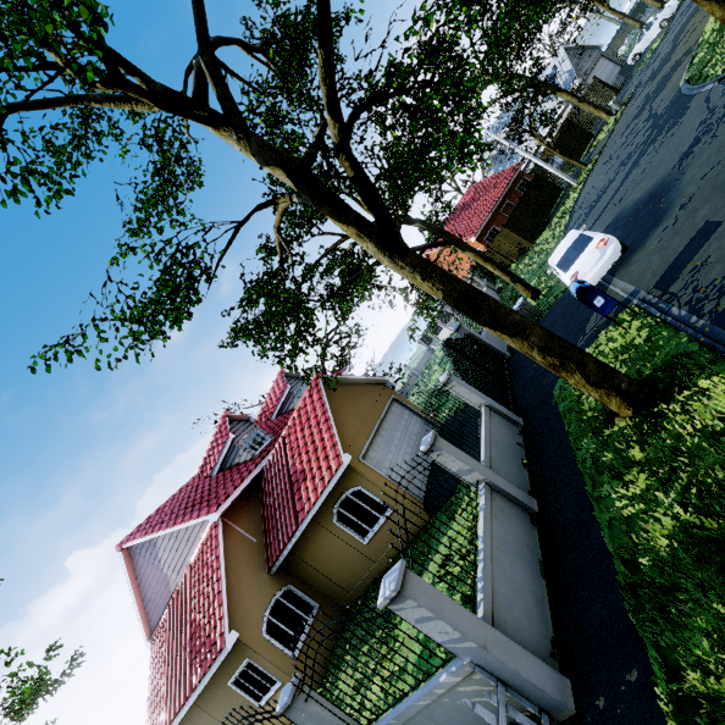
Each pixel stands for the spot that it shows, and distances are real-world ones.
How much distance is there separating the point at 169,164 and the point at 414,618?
1221 centimetres

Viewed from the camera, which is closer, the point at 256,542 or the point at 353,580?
the point at 353,580

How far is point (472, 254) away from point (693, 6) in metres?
26.2

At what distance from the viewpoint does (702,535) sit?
4233 millimetres

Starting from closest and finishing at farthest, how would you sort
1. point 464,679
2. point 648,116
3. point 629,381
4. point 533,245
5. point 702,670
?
point 702,670, point 464,679, point 629,381, point 648,116, point 533,245

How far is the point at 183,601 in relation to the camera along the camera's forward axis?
54.4ft

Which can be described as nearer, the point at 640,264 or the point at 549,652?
the point at 549,652

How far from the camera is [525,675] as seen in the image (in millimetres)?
4572

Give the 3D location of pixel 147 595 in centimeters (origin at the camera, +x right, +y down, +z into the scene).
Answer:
(-1029, 1109, 1903)

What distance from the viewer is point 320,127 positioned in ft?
24.2

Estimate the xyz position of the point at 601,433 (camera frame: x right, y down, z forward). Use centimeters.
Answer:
(421, 125, 689)

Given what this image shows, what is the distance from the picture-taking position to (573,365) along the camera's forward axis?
253 inches

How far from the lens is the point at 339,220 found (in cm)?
655

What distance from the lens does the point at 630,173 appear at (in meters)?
15.7

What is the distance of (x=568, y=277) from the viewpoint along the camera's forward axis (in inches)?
452

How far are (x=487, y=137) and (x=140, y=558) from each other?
54827 mm

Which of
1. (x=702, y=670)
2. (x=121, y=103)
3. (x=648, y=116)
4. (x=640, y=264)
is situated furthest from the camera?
(x=648, y=116)

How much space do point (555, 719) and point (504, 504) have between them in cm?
315

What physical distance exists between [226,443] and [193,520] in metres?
4.08

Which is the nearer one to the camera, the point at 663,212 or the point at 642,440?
the point at 642,440

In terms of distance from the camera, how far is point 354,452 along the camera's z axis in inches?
525

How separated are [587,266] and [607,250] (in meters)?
0.61

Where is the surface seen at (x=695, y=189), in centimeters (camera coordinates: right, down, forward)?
(830, -432, 959)
